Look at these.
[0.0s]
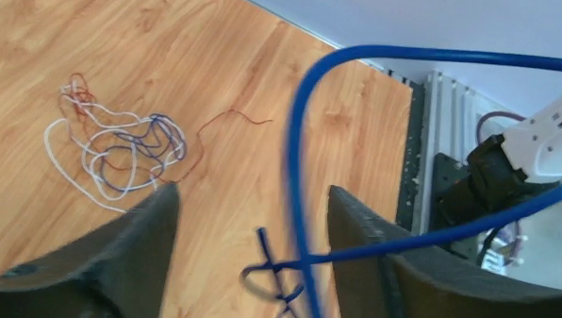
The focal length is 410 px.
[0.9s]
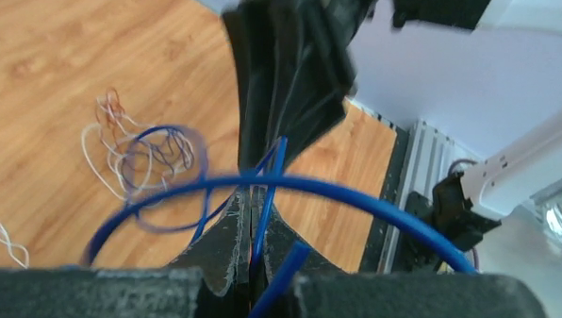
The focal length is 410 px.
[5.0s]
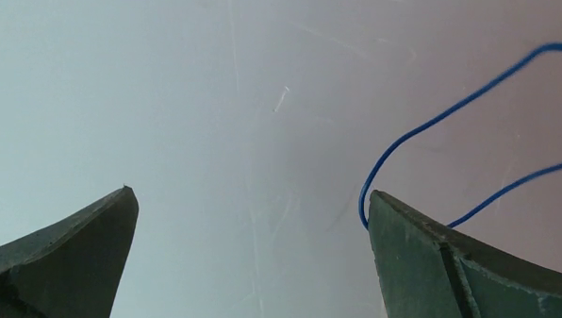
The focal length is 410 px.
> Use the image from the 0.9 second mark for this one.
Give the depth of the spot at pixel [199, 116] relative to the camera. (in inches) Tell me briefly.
24.8 inches.
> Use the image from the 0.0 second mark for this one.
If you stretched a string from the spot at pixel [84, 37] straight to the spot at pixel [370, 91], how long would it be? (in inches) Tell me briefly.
Roughly 17.3 inches.
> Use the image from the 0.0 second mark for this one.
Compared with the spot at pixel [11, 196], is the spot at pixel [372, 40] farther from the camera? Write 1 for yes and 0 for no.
1
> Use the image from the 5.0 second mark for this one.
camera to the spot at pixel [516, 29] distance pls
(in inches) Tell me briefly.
I'd estimate 7.9 inches.
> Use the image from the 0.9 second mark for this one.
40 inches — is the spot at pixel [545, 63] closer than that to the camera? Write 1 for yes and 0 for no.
1
